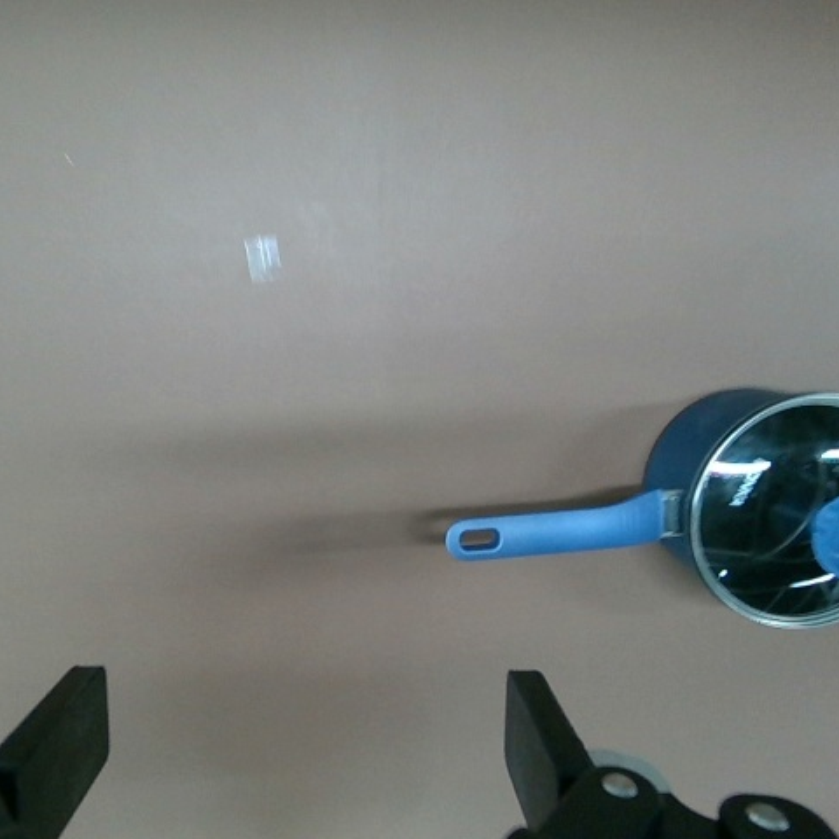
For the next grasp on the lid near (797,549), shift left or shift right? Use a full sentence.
In this image, the lid near (797,549) sits on the gripper's right.
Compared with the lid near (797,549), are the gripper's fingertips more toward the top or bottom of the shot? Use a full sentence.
The gripper's fingertips are nearer the bottom of the shot than the lid near (797,549).
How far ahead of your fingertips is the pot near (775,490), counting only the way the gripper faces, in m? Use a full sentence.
The remaining forward travel before the fingers are even with the pot near (775,490) is 0.303 meters.
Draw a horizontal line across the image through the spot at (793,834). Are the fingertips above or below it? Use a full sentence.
The fingertips appear above the spot at (793,834) in the image.
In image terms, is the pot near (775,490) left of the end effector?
no
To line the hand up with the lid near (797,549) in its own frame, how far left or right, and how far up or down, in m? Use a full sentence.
Move the gripper 0.322 meters to the right and 0.050 meters down.
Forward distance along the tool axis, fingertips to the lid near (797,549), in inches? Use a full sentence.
Only counting the approach direction, the lid near (797,549) is forward of the fingertip plane by 11.9 inches.
